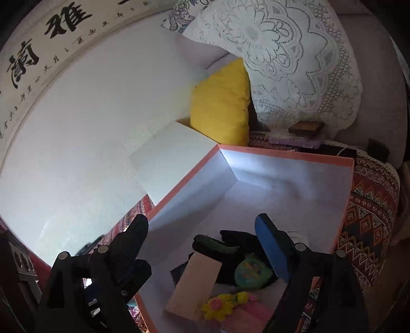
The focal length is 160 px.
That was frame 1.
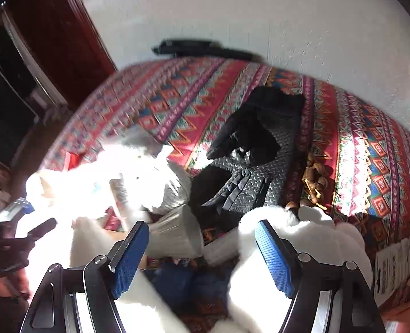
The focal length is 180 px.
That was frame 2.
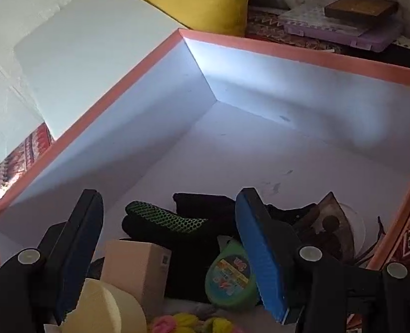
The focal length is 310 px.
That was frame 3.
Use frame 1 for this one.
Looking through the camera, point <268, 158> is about 11in away.
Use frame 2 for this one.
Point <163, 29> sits 17in from the camera.
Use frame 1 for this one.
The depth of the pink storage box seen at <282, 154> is 10in.
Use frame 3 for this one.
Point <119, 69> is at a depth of 20in.
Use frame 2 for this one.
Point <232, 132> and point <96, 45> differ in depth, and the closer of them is point <232, 132>.
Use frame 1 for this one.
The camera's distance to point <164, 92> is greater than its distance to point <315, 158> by 21in.
